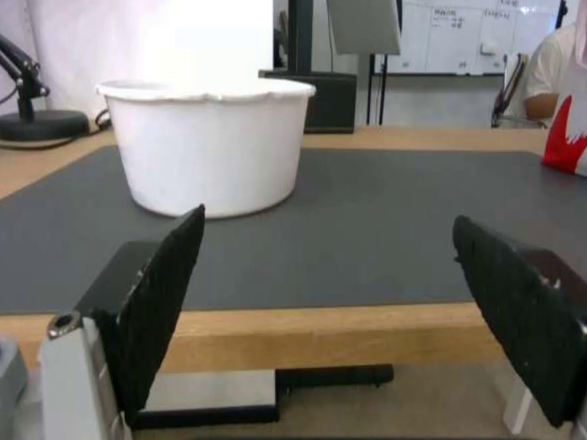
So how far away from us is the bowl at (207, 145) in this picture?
The camera is 29.5 centimeters from the bowl at (207, 145).

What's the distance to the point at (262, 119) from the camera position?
The depth is 30.4 centimeters.

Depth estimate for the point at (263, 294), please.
Somewhere near 23.7 centimeters.

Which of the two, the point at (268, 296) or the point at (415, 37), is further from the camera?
The point at (415, 37), I'd say.

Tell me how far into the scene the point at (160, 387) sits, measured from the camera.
It's about 111.3 centimeters away.

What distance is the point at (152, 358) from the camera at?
Maybe 9.4 centimeters.

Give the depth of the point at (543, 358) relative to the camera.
Maybe 8.0 centimeters.

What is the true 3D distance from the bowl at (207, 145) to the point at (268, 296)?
Straight line: 12.4 centimeters.

